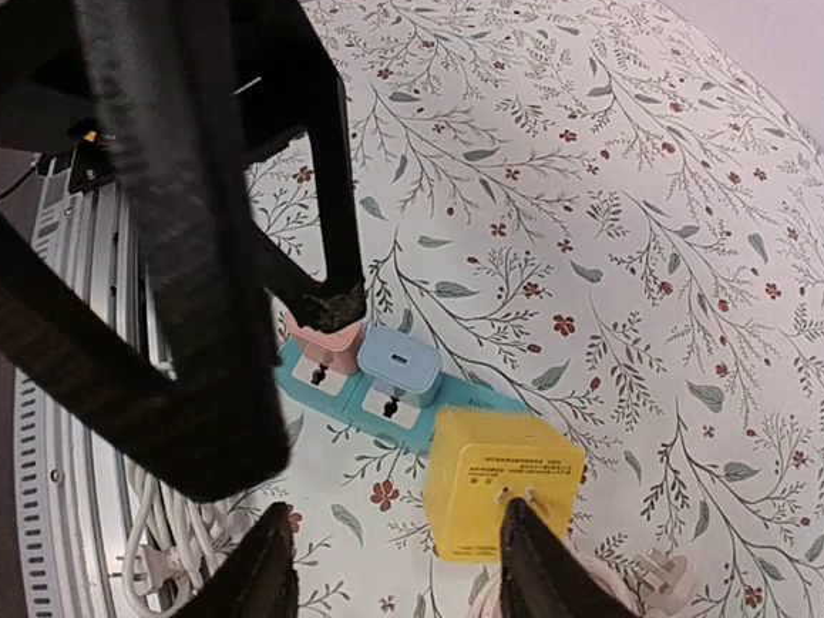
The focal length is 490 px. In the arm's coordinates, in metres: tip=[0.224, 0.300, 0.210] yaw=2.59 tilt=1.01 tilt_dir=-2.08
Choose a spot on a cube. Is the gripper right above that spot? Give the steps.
Cube: pixel (501, 482)
Going straight down, the gripper lands at: (423, 542)
Gap right in the image ≈ 0.037 m
Gap up in the image ≈ 0.022 m
Image right, in the arm's axes = (cos(yaw), sin(yaw)) = (cos(2.59), sin(2.59)) = (-0.852, 0.524)
Image up, in the arm's axes = (-sin(yaw), cos(yaw)) = (-0.524, -0.852)
Move = gap right × image right + gap up × image up = 0.037 × (-0.852, 0.524) + 0.022 × (-0.524, -0.852) = (-0.043, 0.001) m
Target = tip + move = (0.224, 0.300) + (-0.043, 0.001) = (0.181, 0.301) m
Distance to move = √((-0.043)² + 0.001²) = 0.043 m
Lined up (within 0.02 m)? 0.043 ≥ 0.02, so no
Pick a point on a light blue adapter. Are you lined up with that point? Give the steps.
Light blue adapter: pixel (399, 366)
Going straight down, the gripper lands at: (423, 542)
Gap right in the image ≈ -0.006 m
Gap up in the image ≈ 0.088 m
Image right, in the arm's axes = (cos(yaw), sin(yaw)) = (cos(2.59), sin(2.59)) = (-0.852, 0.524)
Image up, in the arm's axes = (-sin(yaw), cos(yaw)) = (-0.524, -0.852)
Move = gap right × image right + gap up × image up = -0.006 × (-0.852, 0.524) + 0.088 × (-0.524, -0.852) = (-0.041, -0.078) m
Target = tip + move = (0.224, 0.300) + (-0.041, -0.078) = (0.183, 0.222) m
Distance to move = √((-0.041)² + (-0.078)²) = 0.088 m
Lined up (within 0.02 m)? 0.088 ≥ 0.02, so no
